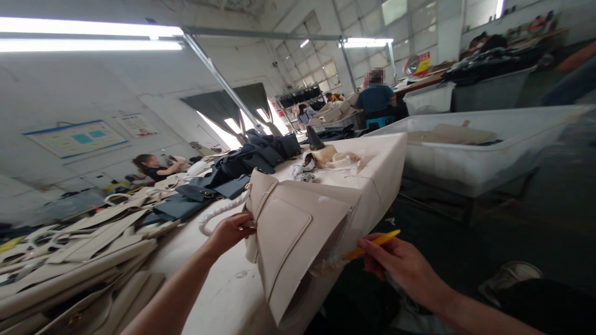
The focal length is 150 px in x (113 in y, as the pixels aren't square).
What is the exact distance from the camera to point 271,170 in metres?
0.936

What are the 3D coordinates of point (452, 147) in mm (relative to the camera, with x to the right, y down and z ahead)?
(642, -124, 628)

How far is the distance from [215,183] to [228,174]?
0.356 feet

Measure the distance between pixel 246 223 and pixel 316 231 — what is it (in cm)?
18.3

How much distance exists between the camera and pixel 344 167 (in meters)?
0.609

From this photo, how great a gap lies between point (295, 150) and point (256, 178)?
701 millimetres

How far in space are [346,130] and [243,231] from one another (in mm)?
1355

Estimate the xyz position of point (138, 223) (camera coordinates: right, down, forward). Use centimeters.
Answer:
(-91.2, 41.1, 83.6)

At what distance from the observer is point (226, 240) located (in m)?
0.285

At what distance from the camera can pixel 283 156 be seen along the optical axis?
109.1cm

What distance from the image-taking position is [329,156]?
0.644 meters

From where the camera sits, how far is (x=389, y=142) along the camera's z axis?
2.239 feet

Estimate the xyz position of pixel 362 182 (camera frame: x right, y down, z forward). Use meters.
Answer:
(0.196, 0.059, 0.476)

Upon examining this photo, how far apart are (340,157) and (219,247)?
1.758ft

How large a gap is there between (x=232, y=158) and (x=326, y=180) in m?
0.671

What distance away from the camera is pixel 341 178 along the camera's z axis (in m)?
0.549

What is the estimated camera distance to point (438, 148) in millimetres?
674

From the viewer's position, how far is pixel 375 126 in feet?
8.777
